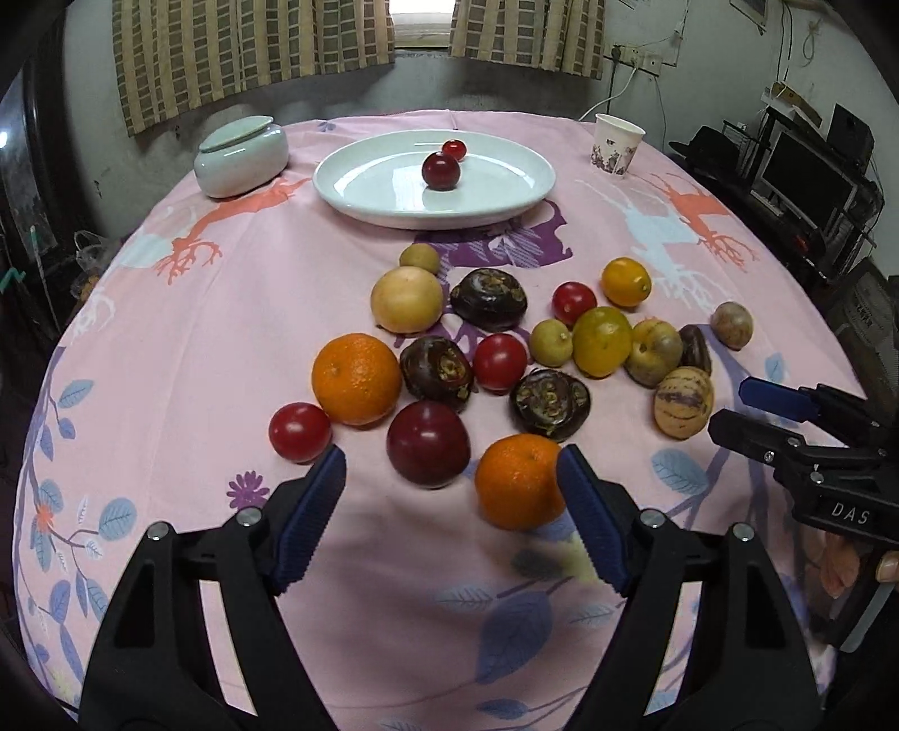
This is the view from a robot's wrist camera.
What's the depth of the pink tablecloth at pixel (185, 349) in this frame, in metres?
0.200 metres

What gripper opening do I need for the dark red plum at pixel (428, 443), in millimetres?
37 millimetres

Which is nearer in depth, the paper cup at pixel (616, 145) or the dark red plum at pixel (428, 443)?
The dark red plum

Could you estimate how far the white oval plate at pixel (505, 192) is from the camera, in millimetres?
334 millimetres

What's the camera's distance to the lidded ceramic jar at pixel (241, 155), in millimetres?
313 millimetres

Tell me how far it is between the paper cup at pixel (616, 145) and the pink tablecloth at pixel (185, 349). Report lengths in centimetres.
51.9 centimetres

